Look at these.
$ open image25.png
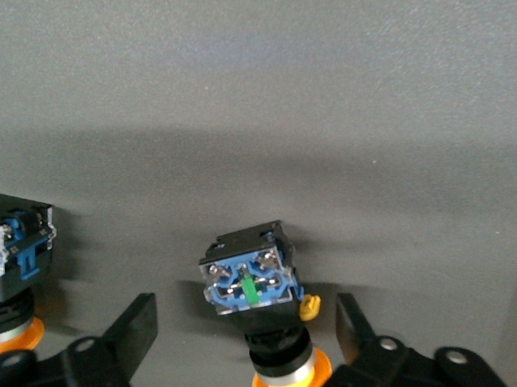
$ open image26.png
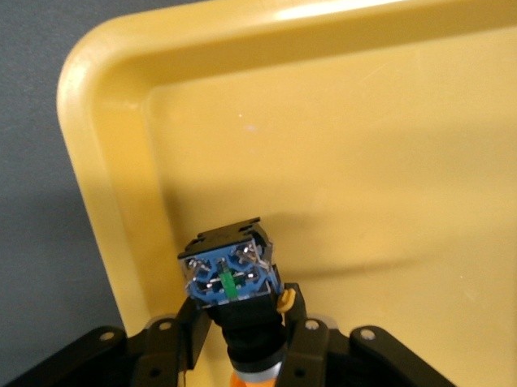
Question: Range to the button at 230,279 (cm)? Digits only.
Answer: 12.1

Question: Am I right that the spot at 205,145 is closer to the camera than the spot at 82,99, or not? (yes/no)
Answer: No

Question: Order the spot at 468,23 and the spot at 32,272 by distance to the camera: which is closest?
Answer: spot at 468,23

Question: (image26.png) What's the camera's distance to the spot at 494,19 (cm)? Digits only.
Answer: 14.0

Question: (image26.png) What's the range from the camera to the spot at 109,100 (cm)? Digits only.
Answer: 13.2

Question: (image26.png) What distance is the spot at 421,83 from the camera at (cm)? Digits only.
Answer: 15.2

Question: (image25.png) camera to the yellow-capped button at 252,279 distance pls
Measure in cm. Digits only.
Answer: 12.9

